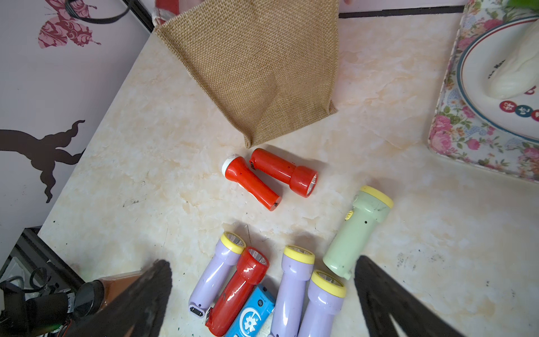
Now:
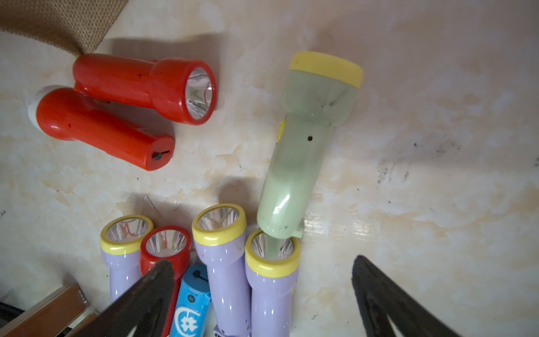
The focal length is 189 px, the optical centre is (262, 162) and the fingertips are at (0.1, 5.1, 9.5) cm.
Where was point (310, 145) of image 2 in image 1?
[365, 226]
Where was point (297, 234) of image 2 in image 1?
[346, 276]
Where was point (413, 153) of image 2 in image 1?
[418, 255]
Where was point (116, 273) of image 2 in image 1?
[219, 264]
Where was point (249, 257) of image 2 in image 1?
[317, 278]
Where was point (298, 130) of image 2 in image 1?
[360, 216]
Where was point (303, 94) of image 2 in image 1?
[366, 202]
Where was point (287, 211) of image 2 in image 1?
[346, 257]
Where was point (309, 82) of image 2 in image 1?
[370, 198]
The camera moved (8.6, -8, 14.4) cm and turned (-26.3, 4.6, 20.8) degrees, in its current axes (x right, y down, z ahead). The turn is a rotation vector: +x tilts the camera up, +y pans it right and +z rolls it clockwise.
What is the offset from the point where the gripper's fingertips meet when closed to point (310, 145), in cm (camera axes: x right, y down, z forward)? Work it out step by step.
Match in image 1: (365, 226)
Lens distortion: small, but non-square pixels can throw off triangulation
Estimated depth ~ 12.2 cm
Right of the camera = (x - centre x) * depth / focal length = (310 - 262) * 12.2 / 189 = 3.1 cm
Down from the camera = (y - centre y) * depth / focal length = (145 - 162) * 12.2 / 189 = -1.1 cm
From the fingertips = (right, down, depth) - fingertips = (3.1, -1.1, 12.2) - (0.1, 5.1, 9.5) = (3.0, -6.2, 2.7) cm
If I closed now, would that point be between the fingertips? no
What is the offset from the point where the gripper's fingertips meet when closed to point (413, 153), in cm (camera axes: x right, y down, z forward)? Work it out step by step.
Match in image 1: (418, 255)
Lens distortion: small, but non-square pixels can throw off triangulation
Estimated depth ~ 14.0 cm
Right of the camera = (x - centre x) * depth / focal length = (413 - 262) * 14.0 / 189 = 11.2 cm
Down from the camera = (y - centre y) * depth / focal length = (153 - 162) * 14.0 / 189 = -0.7 cm
From the fingertips = (right, down, depth) - fingertips = (11.2, -0.7, 14.0) - (0.1, 5.1, 9.5) = (11.1, -5.8, 4.5) cm
If I closed now, would that point be between the fingertips? no
